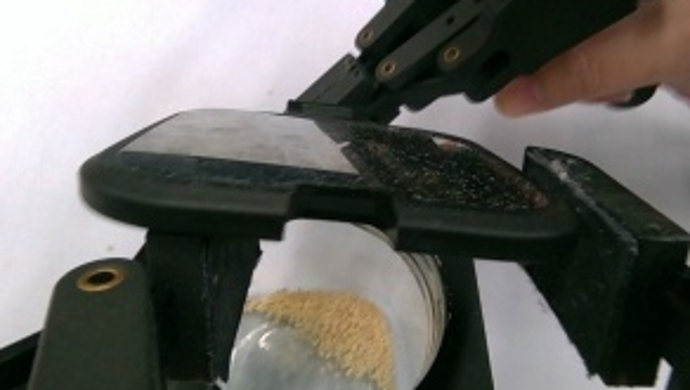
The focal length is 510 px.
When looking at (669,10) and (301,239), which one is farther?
(301,239)

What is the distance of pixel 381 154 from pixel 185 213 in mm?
35

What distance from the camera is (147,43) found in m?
0.27

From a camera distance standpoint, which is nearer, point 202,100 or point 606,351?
point 606,351

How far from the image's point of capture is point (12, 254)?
0.20 meters

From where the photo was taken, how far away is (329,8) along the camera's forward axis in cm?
30.9

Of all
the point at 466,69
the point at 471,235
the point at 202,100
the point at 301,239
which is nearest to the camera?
the point at 471,235

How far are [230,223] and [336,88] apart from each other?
0.364ft

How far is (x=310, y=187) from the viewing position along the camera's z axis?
0.243 ft

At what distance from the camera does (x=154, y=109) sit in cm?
24.8

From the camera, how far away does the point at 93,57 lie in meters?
0.26

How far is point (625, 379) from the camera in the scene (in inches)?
3.09

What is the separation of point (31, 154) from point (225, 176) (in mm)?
194

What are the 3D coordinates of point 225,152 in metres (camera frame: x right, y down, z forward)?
(-0.019, -0.007, 0.083)

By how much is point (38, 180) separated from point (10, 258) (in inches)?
1.48

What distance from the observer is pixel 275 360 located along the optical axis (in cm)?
18.7

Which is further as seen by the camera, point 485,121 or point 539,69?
point 485,121

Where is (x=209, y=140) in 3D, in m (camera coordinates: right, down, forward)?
(-0.023, -0.009, 0.087)

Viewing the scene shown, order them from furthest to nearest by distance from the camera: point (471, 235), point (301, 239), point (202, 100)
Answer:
point (202, 100) → point (301, 239) → point (471, 235)

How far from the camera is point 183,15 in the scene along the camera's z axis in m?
0.29

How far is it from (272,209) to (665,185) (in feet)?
0.82

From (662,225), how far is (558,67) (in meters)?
0.10

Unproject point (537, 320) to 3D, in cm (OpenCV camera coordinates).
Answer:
(7.7, 5.0, 20.7)
